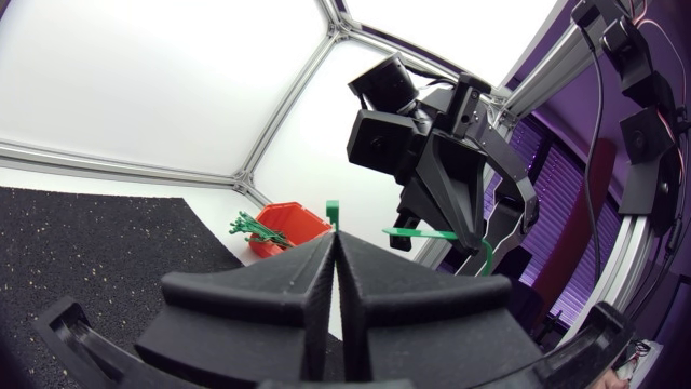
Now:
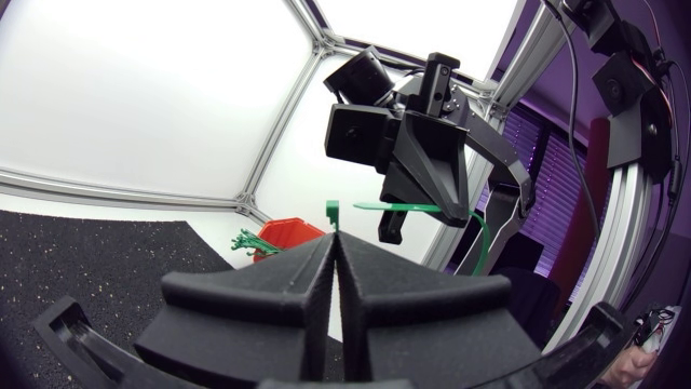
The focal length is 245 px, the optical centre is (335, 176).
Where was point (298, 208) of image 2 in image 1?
[296, 191]
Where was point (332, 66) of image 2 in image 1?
[346, 53]
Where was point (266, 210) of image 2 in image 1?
[263, 190]
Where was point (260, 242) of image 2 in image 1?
[258, 226]
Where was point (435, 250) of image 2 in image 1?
[429, 248]
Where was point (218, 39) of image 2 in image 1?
[233, 13]
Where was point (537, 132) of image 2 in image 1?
[538, 141]
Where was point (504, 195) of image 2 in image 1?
[509, 208]
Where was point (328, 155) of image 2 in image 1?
[351, 161]
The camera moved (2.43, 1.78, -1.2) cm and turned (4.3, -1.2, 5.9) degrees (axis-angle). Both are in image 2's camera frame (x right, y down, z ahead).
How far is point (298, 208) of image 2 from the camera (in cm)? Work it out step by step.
Same point in image 1: (296, 191)
Lens distortion: small
Corrected for the turn = (296, 191) rotated by (-4.3, 1.2, -5.9) degrees = (304, 213)
Disparity in x = 304 - 298 = 6 px, too small to triangulate
Depth ≈ 89.8 cm
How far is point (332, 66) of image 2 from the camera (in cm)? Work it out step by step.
Same point in image 1: (346, 53)
Lens distortion: too large to triangulate
Depth ≈ 92.5 cm
